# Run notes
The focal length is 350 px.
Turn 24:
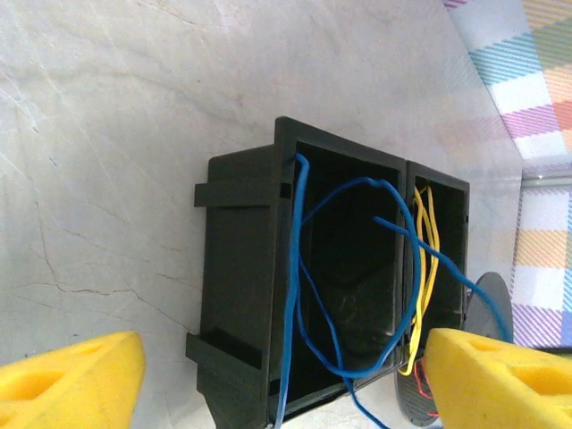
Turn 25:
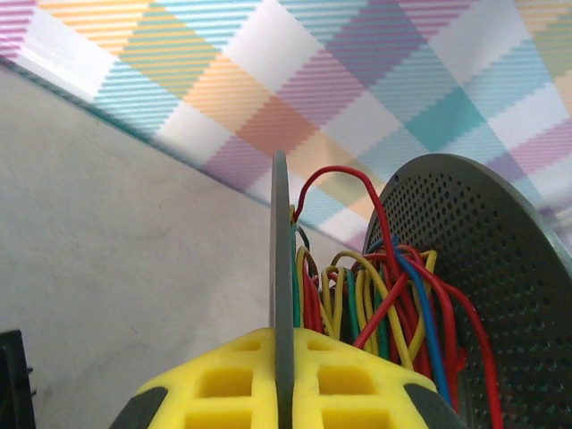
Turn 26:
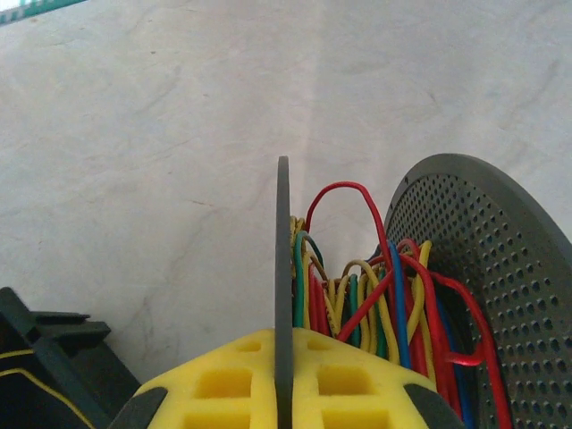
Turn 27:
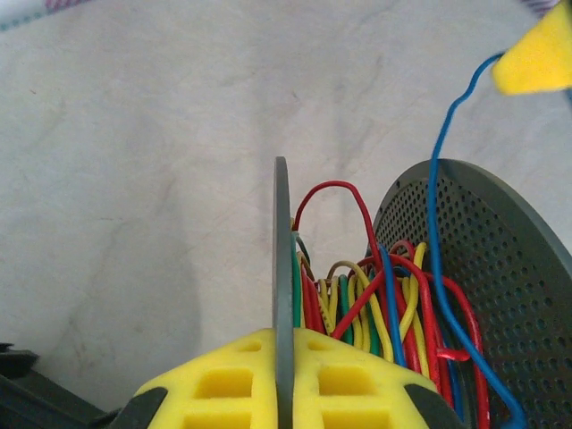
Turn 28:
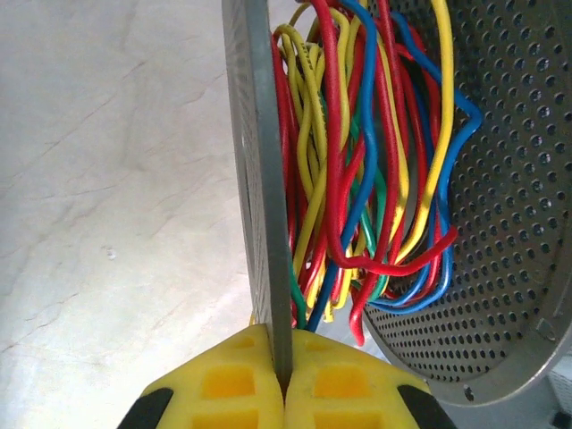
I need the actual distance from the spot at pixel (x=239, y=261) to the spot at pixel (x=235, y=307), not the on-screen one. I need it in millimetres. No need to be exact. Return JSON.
{"estimate_mm": 44}

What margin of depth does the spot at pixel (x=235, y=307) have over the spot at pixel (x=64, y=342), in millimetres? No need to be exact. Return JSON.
{"estimate_mm": 70}

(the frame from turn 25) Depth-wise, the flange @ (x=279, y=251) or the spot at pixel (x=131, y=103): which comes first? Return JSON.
{"estimate": "flange @ (x=279, y=251)"}

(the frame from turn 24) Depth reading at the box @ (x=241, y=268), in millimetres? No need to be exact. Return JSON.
{"estimate_mm": 188}

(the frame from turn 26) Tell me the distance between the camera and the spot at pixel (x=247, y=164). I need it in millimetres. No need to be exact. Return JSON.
{"estimate_mm": 299}

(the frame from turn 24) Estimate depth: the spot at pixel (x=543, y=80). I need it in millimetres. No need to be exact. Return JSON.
{"estimate_mm": 574}

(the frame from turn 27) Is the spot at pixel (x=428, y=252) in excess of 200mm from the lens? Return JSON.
{"estimate": false}

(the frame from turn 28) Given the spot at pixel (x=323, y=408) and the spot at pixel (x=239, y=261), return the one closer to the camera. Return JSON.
{"estimate": "spot at pixel (x=323, y=408)"}

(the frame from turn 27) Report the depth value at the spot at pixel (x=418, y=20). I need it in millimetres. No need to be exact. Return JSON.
{"estimate_mm": 447}

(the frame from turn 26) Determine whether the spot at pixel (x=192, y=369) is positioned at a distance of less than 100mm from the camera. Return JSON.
{"estimate": true}

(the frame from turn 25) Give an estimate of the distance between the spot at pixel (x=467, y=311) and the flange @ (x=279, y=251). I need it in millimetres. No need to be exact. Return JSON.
{"estimate_mm": 86}

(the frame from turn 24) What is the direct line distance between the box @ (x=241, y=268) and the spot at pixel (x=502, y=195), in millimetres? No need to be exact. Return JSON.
{"estimate_mm": 666}

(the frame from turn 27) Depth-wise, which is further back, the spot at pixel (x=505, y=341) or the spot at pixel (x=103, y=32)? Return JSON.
{"estimate": "spot at pixel (x=103, y=32)"}

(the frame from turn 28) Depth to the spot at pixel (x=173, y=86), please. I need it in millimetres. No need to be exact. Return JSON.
{"estimate_mm": 306}

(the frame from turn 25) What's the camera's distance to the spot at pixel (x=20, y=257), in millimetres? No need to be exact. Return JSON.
{"estimate_mm": 318}

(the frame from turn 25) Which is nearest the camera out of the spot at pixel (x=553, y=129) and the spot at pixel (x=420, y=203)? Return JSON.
{"estimate": "spot at pixel (x=420, y=203)"}

